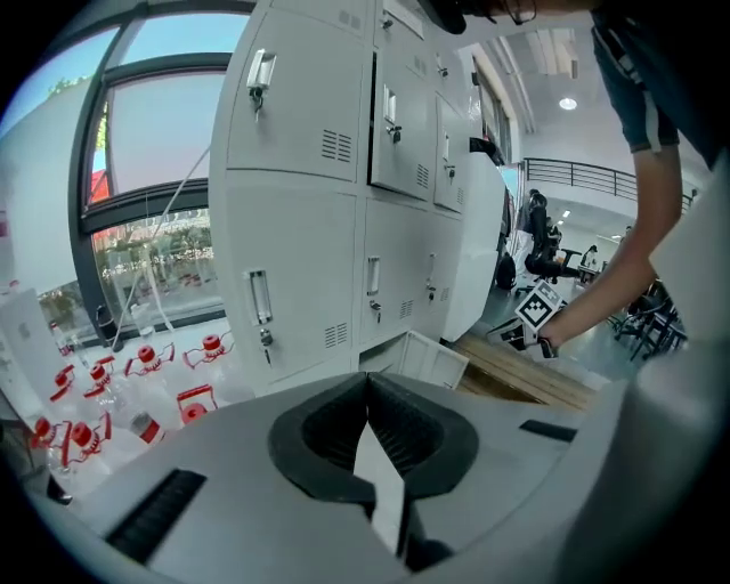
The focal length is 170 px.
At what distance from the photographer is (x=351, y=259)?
0.423m

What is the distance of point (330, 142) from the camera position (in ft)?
0.966

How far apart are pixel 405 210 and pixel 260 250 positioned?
410 millimetres

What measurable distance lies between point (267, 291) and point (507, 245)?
9.343ft

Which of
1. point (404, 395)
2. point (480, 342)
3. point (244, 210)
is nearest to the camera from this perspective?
point (404, 395)

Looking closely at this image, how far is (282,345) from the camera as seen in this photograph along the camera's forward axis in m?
0.368

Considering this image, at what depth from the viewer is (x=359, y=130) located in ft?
1.050

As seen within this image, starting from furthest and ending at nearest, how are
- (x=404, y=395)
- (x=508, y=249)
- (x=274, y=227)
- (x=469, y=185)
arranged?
1. (x=508, y=249)
2. (x=469, y=185)
3. (x=274, y=227)
4. (x=404, y=395)

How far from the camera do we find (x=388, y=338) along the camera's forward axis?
24.66 inches

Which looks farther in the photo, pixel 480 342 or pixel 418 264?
pixel 480 342

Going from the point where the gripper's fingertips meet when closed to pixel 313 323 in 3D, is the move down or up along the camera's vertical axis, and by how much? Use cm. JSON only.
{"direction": "down", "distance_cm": 3.2}

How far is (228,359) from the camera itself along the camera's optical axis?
1.680ft

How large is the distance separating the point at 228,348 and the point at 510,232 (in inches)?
119.75

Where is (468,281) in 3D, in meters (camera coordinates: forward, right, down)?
(0.846, 0.563, -0.039)

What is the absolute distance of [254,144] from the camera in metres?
0.218

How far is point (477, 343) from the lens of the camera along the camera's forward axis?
3.422ft

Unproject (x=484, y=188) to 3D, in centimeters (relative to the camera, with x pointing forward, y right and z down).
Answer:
(69.8, 61.1, -50.6)

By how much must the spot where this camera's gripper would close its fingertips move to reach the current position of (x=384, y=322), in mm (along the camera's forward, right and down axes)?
(473, 65, 63)

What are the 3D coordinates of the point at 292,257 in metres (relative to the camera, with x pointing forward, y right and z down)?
(0.332, -0.144, -0.063)

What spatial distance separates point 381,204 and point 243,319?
423 mm

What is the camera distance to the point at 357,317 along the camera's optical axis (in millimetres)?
494

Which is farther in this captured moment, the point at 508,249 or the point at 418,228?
the point at 508,249

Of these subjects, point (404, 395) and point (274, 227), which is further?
point (274, 227)

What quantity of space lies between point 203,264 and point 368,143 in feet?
4.447

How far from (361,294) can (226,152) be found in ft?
1.422

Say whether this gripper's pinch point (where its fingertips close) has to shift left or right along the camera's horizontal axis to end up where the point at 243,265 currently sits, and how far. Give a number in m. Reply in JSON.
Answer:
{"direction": "left", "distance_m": 0.227}

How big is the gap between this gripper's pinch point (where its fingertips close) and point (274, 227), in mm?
303
